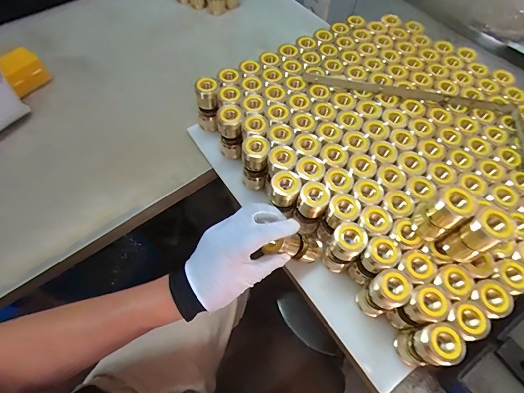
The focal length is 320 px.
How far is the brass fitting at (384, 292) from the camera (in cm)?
40.5
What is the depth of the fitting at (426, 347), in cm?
38.1
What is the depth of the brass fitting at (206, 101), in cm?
54.9
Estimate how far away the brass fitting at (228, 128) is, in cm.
52.3
